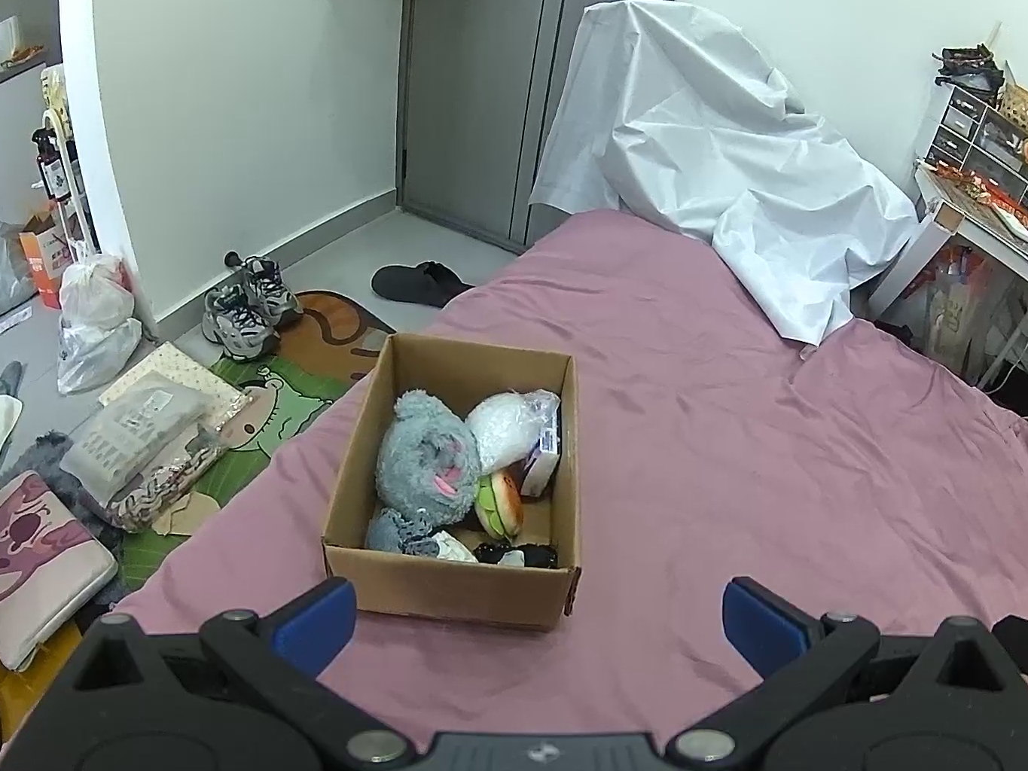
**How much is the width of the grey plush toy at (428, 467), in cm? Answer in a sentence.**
Width-wise, the grey plush toy at (428, 467) comes in at 7.7 cm.

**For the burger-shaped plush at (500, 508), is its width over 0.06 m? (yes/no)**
No.

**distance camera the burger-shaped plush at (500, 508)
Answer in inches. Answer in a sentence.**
The z-distance from the camera to the burger-shaped plush at (500, 508) is 16.2 in.

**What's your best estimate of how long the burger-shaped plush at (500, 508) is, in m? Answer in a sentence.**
Tip to tip, the burger-shaped plush at (500, 508) measures about 0.051 m.

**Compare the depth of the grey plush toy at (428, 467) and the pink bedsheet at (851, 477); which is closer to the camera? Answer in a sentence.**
Looking at the grey plush toy at (428, 467) and the pink bedsheet at (851, 477), the camera sits closer to the grey plush toy.

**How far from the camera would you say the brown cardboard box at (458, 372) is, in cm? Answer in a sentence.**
The brown cardboard box at (458, 372) lies at roughly 46.3 cm from the camera.

